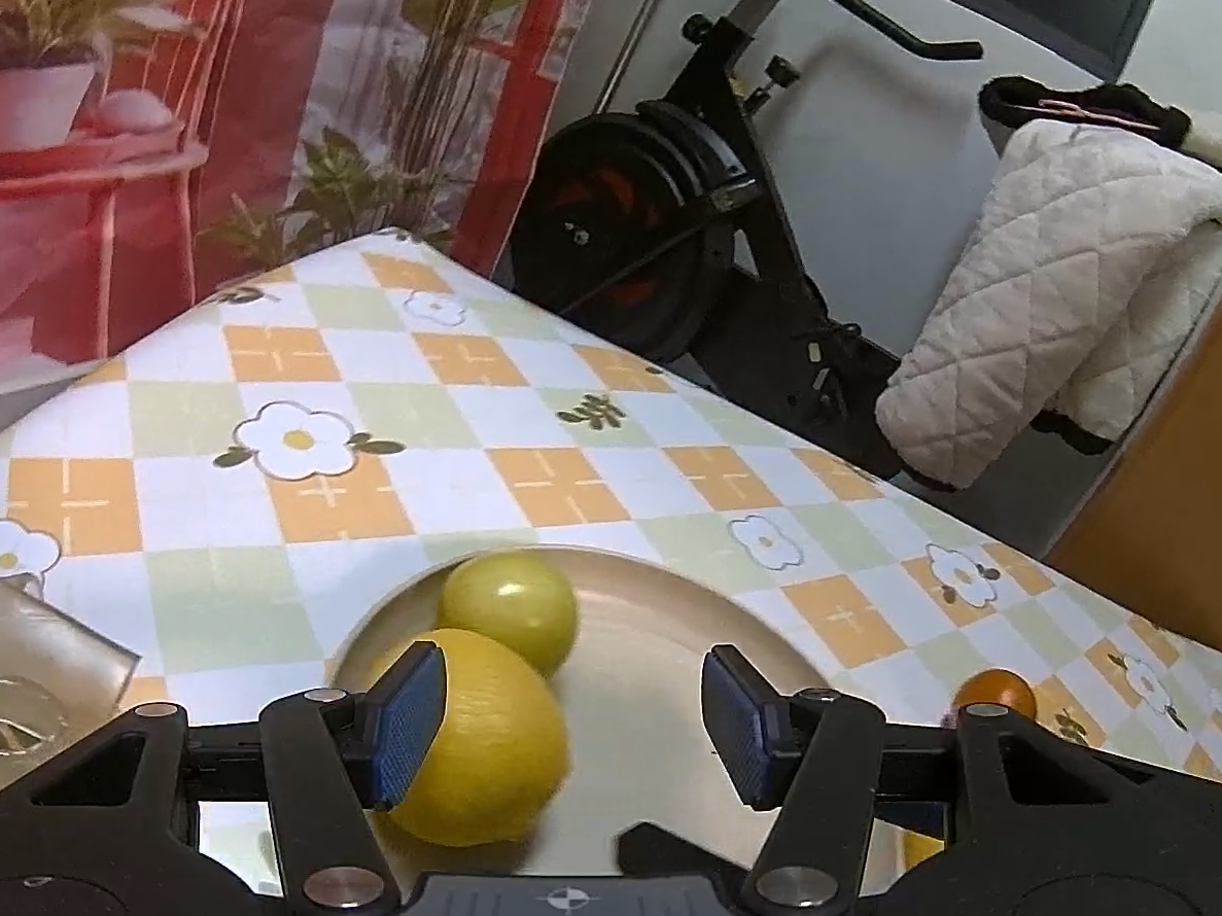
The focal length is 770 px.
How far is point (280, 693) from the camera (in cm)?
23.0
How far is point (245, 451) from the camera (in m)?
0.311
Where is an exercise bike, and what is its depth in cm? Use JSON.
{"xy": [636, 208], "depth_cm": 122.9}
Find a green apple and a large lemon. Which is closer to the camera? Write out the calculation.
Green apple: at (511, 598), depth ≈ 23.8 cm
Large lemon: at (498, 761), depth ≈ 18.2 cm
Depths: 18.2 < 23.8
Closer to the camera: large lemon
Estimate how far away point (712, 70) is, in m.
1.093
